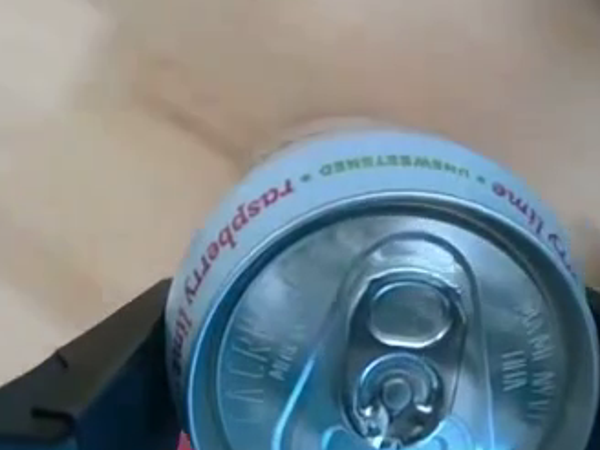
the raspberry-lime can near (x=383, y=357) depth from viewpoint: 8 cm
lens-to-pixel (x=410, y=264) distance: 8 cm
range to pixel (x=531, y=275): 8 cm
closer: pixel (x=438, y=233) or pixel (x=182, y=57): Pixel (x=438, y=233)
